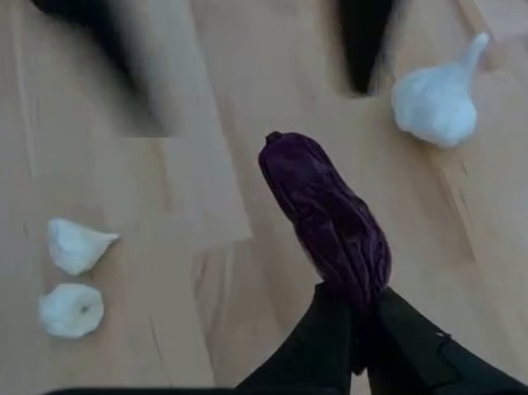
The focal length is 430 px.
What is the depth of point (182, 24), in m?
0.339
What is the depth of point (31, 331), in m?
0.263
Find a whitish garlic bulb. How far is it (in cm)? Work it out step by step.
Position in the image: (73, 303)
Opposite edges: (71, 283), (71, 338)
Apparent span = 338 - 283 = 55 px
True span ≈ 3.2 cm
Distance from the camera = focal length · true span / apparent span = 430 · 3.2 / 55 = 25.0 cm
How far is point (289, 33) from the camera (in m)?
0.340
